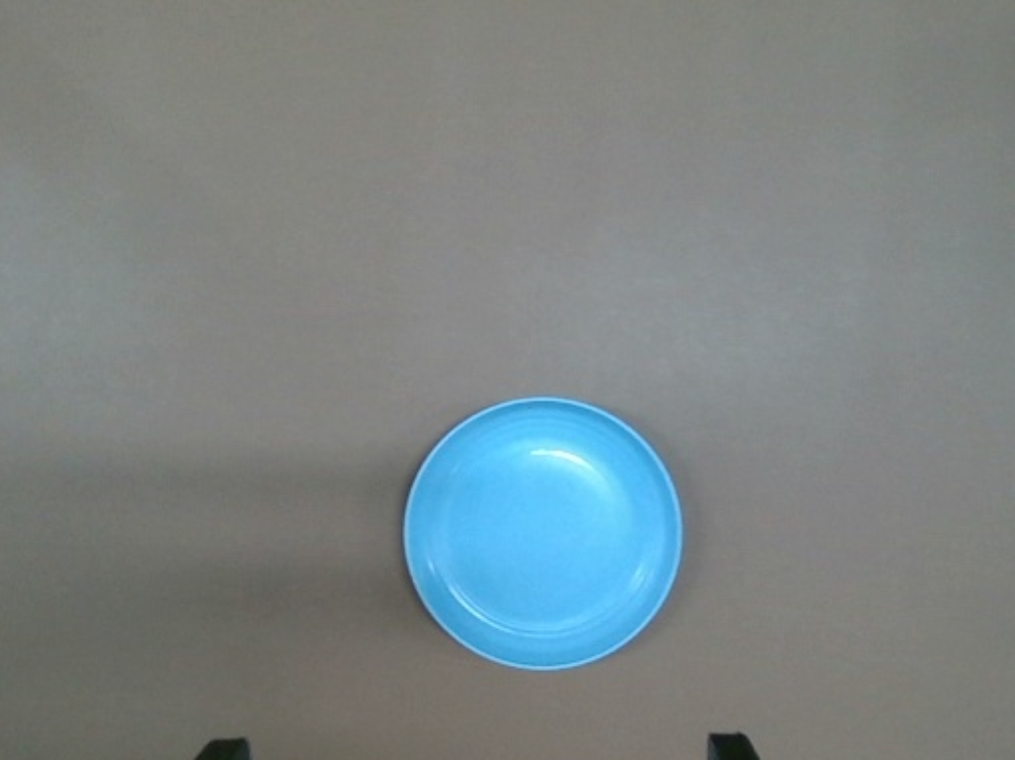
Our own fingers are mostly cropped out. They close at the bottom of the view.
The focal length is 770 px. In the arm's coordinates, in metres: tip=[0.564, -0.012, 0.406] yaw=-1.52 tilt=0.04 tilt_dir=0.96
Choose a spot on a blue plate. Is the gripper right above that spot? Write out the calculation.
Blue plate: at (543, 523)
Where the gripper would land: (531, 497)
Error right in the image ≈ 0.009 m
Error up in the image ≈ -0.019 m
Image right, in the arm's axes = (cos(yaw), sin(yaw)) = (cos(-1.52), sin(-1.52)) = (0.051, -0.999)
Image up, in the arm's axes = (-sin(yaw), cos(yaw)) = (0.999, 0.051)
Move = error right × image right + error up × image up = 0.009 × (0.051, -0.999) + (-0.019) × (0.999, 0.051) = (-0.019, -0.010) m
Target = tip + move = (0.564, -0.012) + (-0.019, -0.010) = (0.545, -0.022) m
Length of the move = √((-0.019)² + (-0.010)²) = 0.021 m
Lined up (within 0.02 m)? 0.021 ≥ 0.02, so no
